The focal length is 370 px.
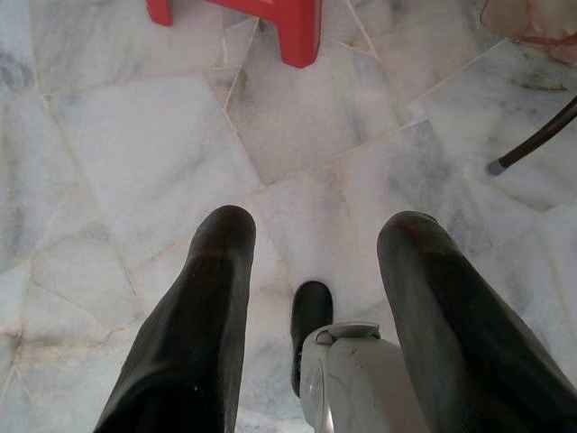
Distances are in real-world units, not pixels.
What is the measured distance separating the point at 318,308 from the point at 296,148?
291 mm

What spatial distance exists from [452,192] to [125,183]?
0.606 m

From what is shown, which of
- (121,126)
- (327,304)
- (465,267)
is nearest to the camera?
(465,267)

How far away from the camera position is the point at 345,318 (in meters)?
0.646

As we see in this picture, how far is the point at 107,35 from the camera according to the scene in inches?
28.27

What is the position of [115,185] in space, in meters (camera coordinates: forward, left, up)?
(0.680, 0.325, 0.057)

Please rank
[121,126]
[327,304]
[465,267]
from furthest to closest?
[121,126] > [327,304] > [465,267]

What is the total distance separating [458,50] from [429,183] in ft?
0.908

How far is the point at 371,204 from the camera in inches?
26.43

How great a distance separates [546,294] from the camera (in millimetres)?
658

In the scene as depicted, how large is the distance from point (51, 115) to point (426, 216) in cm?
80.1

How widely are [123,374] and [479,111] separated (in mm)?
778

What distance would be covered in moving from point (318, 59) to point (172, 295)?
71.8 cm

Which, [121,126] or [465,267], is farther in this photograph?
[121,126]

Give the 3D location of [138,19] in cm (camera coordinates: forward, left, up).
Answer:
(72.1, 30.1, 39.0)

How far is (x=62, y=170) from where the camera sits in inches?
27.00

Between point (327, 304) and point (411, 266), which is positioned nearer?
point (411, 266)

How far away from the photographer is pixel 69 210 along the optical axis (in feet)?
2.219

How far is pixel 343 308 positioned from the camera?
0.648 metres

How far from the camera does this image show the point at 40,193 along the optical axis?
68.1 cm

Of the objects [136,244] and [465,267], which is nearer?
[465,267]

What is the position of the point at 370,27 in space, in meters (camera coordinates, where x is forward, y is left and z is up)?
(0.717, -0.159, 0.371)

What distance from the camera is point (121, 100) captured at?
2.298 feet
